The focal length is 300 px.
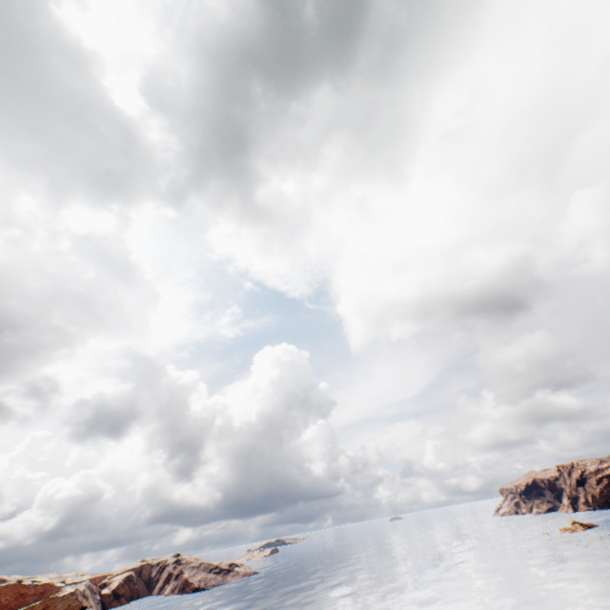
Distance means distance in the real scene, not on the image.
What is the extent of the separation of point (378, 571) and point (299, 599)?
2316cm

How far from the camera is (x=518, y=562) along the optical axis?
5891cm

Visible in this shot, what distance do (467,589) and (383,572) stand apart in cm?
3150

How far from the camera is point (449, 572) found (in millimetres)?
61531

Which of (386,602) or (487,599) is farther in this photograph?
(386,602)

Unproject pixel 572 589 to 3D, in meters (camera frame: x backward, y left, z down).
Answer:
(-40.78, -35.75, 38.04)

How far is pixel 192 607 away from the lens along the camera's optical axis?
7538 centimetres

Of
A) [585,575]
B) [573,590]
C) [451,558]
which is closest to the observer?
[573,590]

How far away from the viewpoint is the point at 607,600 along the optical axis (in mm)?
35344

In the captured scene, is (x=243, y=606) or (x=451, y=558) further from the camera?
(x=451, y=558)

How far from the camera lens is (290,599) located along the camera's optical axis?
64125 mm

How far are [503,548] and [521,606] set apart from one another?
4646 centimetres

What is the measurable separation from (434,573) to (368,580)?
14593 millimetres

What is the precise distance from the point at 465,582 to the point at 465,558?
24.5m

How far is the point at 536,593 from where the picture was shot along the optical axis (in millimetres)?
41719

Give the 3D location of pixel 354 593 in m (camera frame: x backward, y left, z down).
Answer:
(-59.75, -9.62, 56.48)

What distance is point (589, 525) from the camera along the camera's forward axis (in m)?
79.1

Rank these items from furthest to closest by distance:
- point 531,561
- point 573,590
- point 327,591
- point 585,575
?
1. point 327,591
2. point 531,561
3. point 585,575
4. point 573,590

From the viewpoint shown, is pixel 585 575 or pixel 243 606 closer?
pixel 585 575

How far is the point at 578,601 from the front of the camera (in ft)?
120

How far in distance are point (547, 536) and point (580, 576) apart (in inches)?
1761

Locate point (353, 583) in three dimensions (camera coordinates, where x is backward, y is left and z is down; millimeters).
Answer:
(-67625, -10672, 61813)

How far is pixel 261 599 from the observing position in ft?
227
